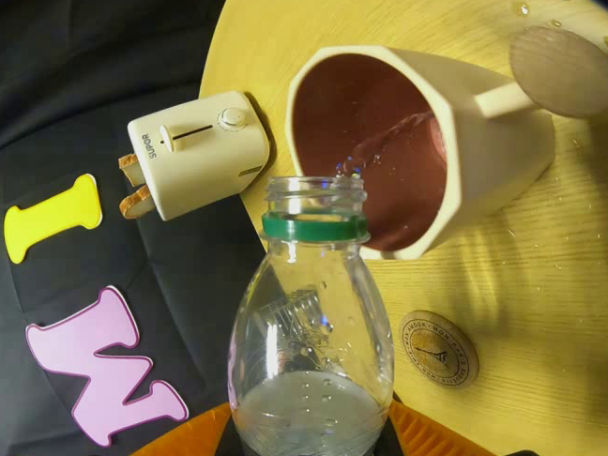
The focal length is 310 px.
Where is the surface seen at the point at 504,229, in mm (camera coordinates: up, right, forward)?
(4, 116, 152)

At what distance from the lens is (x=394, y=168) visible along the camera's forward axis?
139mm

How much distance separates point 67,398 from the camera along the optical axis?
16.85 inches

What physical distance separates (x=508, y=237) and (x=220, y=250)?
568 mm

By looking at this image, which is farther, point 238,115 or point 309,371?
point 238,115

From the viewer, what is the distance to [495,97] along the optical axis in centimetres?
5.4

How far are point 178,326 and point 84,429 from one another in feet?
1.321

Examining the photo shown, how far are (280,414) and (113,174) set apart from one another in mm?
772

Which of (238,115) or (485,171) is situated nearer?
(485,171)

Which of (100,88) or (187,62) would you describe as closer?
(100,88)

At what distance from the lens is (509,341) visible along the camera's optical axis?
168mm

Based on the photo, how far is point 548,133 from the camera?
9.2 centimetres

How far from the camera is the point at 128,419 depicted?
1.480 feet

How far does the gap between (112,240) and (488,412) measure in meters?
0.740

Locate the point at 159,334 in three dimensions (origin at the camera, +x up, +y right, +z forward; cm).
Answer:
(-23.6, -30.0, 54.1)

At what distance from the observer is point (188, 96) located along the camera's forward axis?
78.6cm

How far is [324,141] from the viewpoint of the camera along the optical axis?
0.122m

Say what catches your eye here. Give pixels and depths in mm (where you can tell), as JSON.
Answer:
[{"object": "clear plastic bottle", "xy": [311, 352]}, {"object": "cream cup", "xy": [419, 150], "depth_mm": 147}, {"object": "round yellow wooden worktop", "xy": [605, 303]}, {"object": "cream toaster", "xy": [199, 153], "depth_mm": 323}]
